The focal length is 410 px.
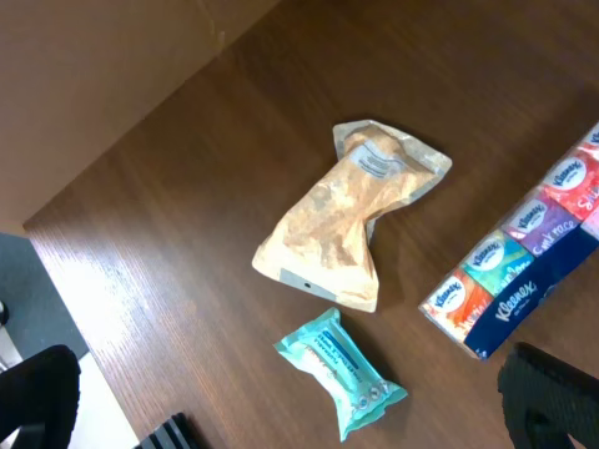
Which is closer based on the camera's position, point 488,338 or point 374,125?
point 488,338

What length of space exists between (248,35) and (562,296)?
50.7 centimetres

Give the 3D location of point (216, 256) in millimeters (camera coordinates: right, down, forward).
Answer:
(-102, 39, 501)

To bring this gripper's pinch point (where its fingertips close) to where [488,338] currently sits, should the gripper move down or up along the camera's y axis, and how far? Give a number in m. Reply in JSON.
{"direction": "down", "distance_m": 0.070}

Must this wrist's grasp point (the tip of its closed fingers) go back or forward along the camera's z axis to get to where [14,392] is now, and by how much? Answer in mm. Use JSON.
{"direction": "back", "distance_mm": 22}

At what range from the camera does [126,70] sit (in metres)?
0.501

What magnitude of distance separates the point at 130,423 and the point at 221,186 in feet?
0.996

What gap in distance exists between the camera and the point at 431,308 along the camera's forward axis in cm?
38.2

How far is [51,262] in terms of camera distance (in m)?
0.556

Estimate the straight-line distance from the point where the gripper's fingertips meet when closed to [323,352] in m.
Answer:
0.325

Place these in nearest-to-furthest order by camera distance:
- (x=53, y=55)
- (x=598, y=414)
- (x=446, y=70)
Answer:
(x=598, y=414), (x=53, y=55), (x=446, y=70)

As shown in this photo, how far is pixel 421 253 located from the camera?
0.444 m

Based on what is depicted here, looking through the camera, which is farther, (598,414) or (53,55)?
(53,55)

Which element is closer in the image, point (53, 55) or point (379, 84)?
point (53, 55)

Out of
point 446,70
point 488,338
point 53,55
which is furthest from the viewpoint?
point 446,70

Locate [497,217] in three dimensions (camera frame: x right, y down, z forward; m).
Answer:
(0.214, -0.007, 0.434)

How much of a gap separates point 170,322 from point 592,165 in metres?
0.481

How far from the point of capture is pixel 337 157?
0.493 meters

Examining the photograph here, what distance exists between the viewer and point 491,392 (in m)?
0.396

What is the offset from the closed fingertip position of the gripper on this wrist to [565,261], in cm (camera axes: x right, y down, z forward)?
(24.5, 0.0, 27.2)

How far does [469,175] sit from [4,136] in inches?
20.88

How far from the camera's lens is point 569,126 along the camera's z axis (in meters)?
0.440

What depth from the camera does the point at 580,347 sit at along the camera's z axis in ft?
1.270

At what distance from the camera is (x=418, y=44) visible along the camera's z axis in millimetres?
507

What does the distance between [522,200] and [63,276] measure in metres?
0.566

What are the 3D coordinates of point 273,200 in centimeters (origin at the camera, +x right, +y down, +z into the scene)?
(-3.1, -3.0, 50.1)

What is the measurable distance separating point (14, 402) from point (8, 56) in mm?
455
